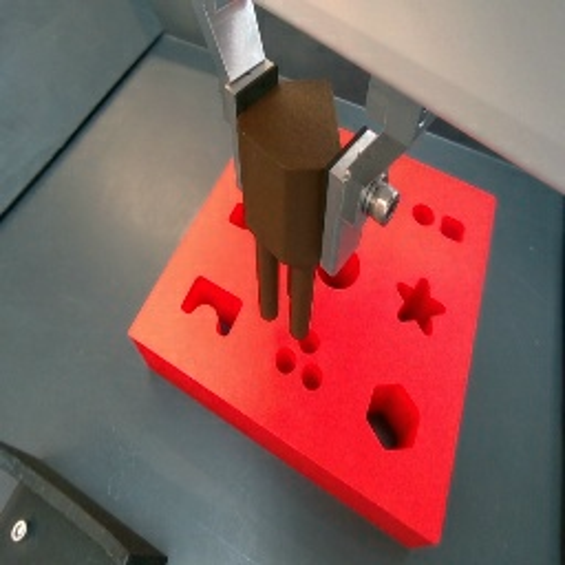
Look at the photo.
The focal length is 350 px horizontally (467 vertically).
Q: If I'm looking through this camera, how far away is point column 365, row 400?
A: 23.0cm
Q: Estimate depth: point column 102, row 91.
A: 42.7cm
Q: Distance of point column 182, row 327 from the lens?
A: 25.2cm
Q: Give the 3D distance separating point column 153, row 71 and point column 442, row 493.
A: 47.5cm
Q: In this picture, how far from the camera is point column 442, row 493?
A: 20.7cm
